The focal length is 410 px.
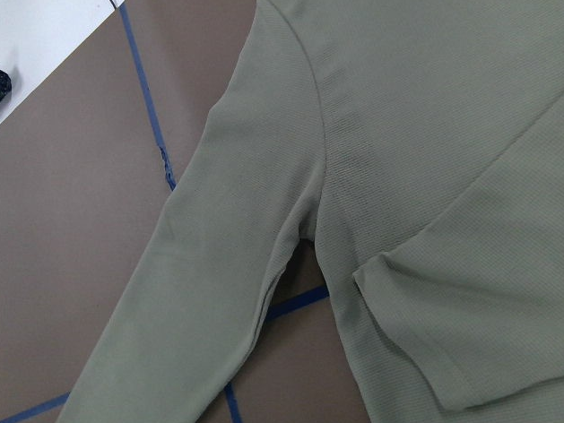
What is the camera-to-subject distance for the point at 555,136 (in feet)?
0.836

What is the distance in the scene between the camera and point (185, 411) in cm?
37.4

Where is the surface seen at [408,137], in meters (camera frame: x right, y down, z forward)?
(0.092, -0.054, 0.303)

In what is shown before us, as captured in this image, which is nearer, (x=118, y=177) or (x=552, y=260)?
(x=552, y=260)

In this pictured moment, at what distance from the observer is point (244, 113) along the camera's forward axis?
0.379 meters

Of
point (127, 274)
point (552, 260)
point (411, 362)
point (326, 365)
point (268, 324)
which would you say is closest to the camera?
point (552, 260)

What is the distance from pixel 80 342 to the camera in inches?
18.03

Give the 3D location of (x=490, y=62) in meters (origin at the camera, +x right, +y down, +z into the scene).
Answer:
(0.141, -0.101, 0.280)

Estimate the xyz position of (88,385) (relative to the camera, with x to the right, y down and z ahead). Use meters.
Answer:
(-0.207, 0.187, 0.443)

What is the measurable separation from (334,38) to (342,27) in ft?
0.035

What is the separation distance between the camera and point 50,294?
0.494m

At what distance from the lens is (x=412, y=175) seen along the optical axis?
29.8cm

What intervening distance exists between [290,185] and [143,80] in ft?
0.744

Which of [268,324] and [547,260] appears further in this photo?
[268,324]

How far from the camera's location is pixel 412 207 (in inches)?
11.60

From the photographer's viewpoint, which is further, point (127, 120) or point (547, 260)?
point (127, 120)

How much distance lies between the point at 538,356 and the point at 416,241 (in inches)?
3.83

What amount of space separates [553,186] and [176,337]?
1.073 ft

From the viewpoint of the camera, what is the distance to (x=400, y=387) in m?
0.283

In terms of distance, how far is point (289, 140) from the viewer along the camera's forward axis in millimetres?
352

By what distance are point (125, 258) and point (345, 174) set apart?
256mm

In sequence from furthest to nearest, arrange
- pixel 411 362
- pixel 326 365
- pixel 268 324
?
pixel 268 324 → pixel 326 365 → pixel 411 362

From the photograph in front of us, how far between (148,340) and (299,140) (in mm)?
243
